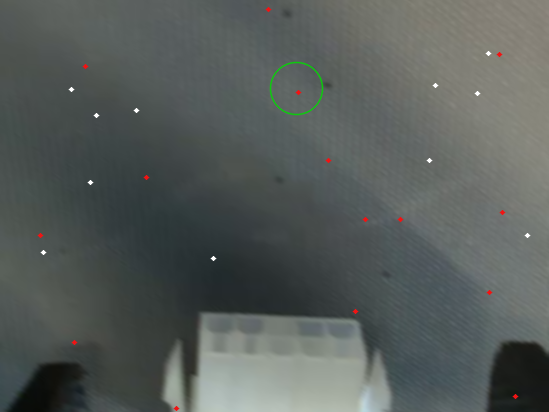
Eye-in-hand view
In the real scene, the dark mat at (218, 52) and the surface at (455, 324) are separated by 2.1 in, point to point.
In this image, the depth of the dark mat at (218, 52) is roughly 4.2 in.
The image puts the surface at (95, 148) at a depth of 4.4 in.
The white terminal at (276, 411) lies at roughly 4.6 in from the camera.
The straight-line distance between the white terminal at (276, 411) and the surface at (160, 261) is 1.0 in.
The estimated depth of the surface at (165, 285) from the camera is 4.8 in.
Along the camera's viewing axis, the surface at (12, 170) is 4.4 in out.
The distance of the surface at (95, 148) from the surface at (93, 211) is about 0.4 in.
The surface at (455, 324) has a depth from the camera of 5.0 in.
